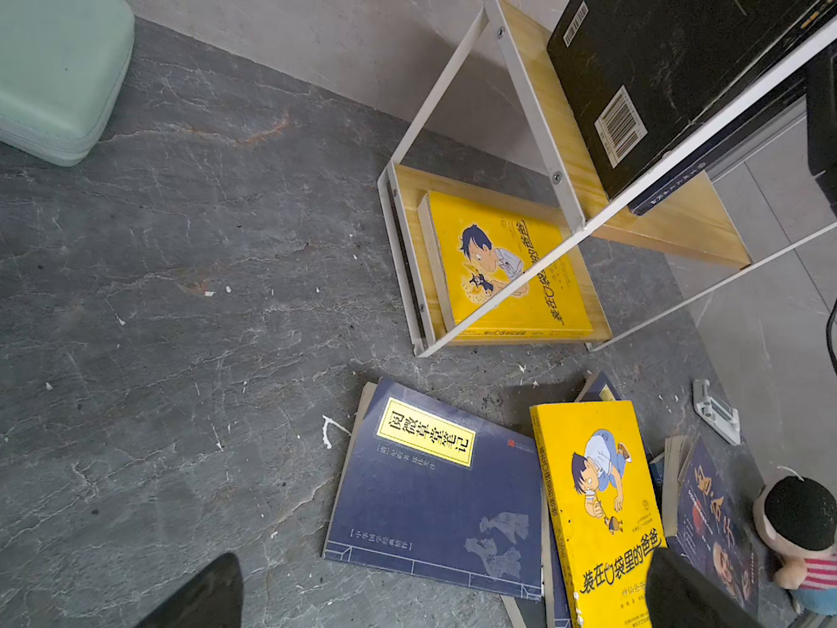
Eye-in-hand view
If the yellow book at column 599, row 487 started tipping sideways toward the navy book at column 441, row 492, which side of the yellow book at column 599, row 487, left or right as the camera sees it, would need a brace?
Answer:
Left
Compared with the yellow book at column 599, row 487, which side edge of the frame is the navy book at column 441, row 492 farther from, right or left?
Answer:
Right
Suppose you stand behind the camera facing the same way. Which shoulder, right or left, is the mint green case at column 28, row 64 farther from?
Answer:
Right
